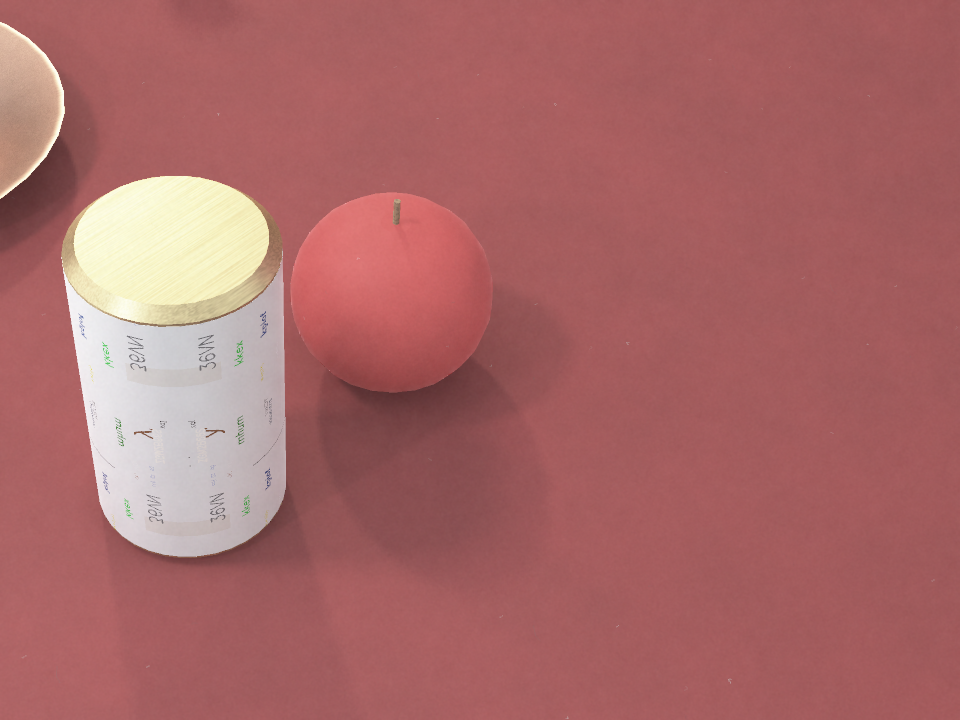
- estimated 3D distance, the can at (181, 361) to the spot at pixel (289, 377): 13.8 centimeters
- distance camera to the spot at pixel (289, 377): 59.0 centimeters
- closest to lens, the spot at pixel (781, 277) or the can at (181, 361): the can at (181, 361)
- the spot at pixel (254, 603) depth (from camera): 51.8 centimeters
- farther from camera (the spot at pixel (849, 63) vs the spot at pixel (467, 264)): the spot at pixel (849, 63)
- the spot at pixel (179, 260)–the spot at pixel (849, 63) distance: 43.5 centimeters
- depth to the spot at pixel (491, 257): 64.7 centimeters
